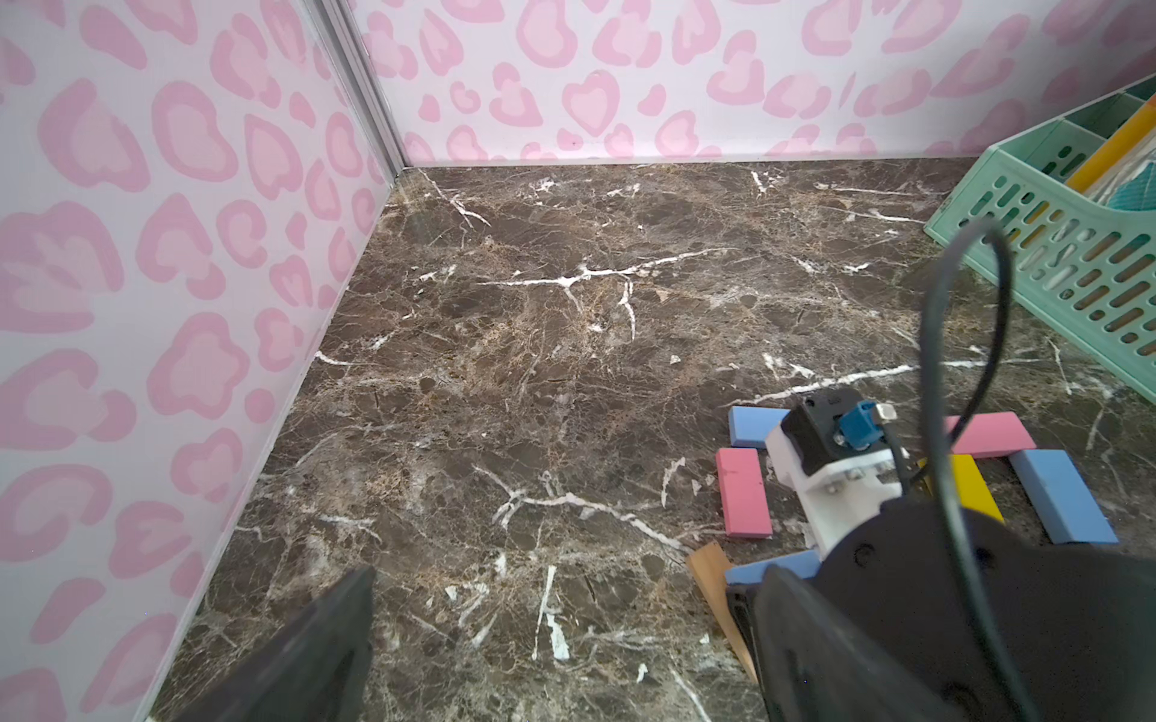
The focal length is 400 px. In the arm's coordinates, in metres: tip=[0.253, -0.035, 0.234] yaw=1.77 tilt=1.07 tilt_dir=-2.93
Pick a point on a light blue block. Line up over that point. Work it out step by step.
Light blue block: pixel (752, 419)
Where the gripper would land: (575, 632)
Gap right in the picture: about 0.149 m
Gap up in the picture: about 0.136 m
Picture right, in the arm's axes = (cos(yaw), sin(yaw)) = (cos(1.77), sin(1.77)) = (-0.198, 0.980)
Picture up, in the arm's axes = (-sin(yaw), cos(yaw)) = (-0.980, -0.198)
Move = gap right * picture right + gap up * picture up = 0.149 * (-0.198, 0.980) + 0.136 * (-0.980, -0.198) = (-0.163, 0.119) m
New position = tip + move = (0.253, -0.035) + (-0.163, 0.119) = (0.090, 0.084) m
Distance to move = sqrt((-0.163)^2 + 0.119^2) = 0.202 m
Lined up before moving (within 0.02 m)? 0.202 >= 0.02, so no
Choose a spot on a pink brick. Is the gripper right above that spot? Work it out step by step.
Pink brick: pixel (740, 470)
Where the gripper would land: (575, 632)
Gap right in the picture: about 0.130 m
Gap up in the picture: about 0.097 m
Picture right, in the arm's axes = (cos(yaw), sin(yaw)) = (cos(1.77), sin(1.77)) = (-0.198, 0.980)
Picture up, in the arm's axes = (-sin(yaw), cos(yaw)) = (-0.980, -0.198)
Move = gap right * picture right + gap up * picture up = 0.130 * (-0.198, 0.980) + 0.097 * (-0.980, -0.198) = (-0.121, 0.108) m
New position = tip + move = (0.253, -0.035) + (-0.121, 0.108) = (0.132, 0.073) m
Distance to move = sqrt((-0.121)^2 + 0.108^2) = 0.162 m
Lined up (within 0.02 m)? 0.162 >= 0.02, so no
